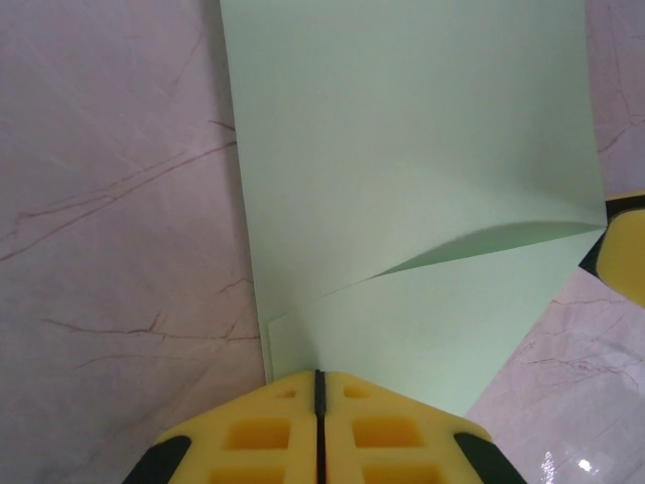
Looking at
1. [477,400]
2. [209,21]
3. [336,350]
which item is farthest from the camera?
[477,400]

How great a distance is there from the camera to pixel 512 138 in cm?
10.5

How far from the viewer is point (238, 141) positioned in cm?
7.1

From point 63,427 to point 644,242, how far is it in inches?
4.39

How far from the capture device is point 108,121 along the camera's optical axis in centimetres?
6.0

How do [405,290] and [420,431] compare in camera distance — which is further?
[405,290]

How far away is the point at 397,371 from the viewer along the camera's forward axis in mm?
105

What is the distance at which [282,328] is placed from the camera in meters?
0.085

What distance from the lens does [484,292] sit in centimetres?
11.4

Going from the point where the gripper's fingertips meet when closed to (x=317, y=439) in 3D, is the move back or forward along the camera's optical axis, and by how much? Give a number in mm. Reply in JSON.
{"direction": "back", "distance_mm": 28}

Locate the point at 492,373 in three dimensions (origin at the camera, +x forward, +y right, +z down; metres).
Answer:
(0.129, 0.057, 0.043)

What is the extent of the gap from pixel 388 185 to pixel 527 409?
4.61 inches

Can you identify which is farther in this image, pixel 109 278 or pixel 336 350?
pixel 336 350

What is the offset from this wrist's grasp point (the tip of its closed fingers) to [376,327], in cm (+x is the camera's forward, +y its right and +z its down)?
(0.4, 1.4, -1.5)

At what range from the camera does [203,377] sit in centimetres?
7.9

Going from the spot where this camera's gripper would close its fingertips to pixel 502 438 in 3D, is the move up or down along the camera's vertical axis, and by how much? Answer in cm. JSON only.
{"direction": "down", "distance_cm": 3.7}

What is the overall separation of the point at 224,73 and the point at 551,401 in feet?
0.559

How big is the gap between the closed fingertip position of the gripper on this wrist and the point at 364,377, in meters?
0.013

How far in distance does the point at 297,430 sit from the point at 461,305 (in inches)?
2.55

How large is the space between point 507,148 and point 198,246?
8.4 cm

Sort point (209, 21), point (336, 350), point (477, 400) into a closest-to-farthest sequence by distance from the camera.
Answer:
point (209, 21) → point (336, 350) → point (477, 400)

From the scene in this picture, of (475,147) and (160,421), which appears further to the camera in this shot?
(475,147)

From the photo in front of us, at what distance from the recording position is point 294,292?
8.4 cm

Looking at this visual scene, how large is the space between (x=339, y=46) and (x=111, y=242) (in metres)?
0.054

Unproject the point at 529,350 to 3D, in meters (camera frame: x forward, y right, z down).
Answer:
(0.139, 0.075, 0.038)

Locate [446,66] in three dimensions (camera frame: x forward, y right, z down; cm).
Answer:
(8.9, 2.9, -4.0)

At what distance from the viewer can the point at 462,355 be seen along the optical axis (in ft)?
0.385
